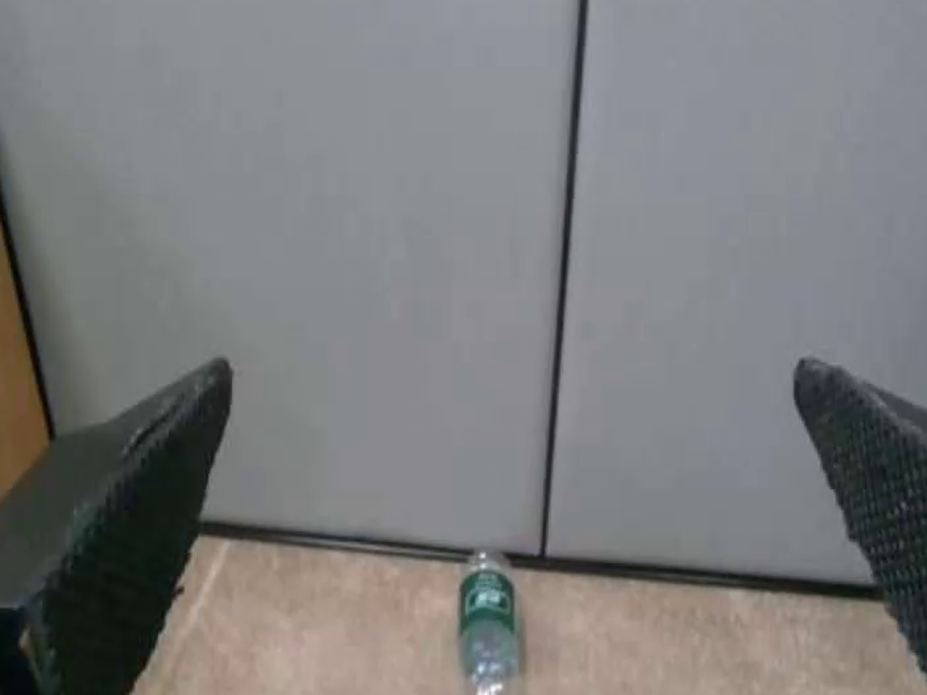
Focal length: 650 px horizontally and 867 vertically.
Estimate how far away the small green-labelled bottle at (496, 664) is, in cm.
60.6
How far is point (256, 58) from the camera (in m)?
0.556
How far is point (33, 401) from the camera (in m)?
0.678
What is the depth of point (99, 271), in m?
0.649
